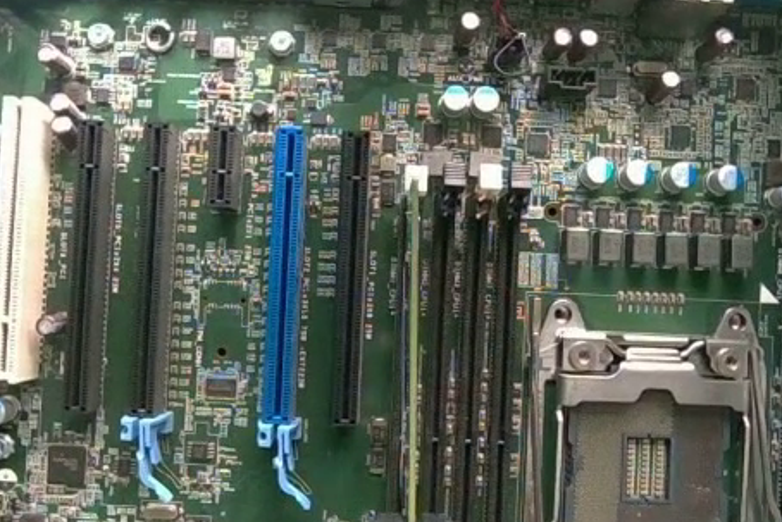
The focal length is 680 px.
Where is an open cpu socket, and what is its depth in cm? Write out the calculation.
Position in the image: (646, 455)
Endpoints: (526, 460), (770, 473)
Size in the image = sqrt((770 - 526)^2 + (473 - 460)^2) = 244 px
Physical size ≈ 7.7 cm
Distance = focal length * physical size / size in the image = 680 * 7.7 / 244 = 21.5 cm
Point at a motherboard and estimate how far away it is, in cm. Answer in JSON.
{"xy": [221, 316], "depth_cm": 21.4}
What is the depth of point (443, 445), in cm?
21.1
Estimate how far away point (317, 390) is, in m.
0.214
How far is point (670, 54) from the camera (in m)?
0.218
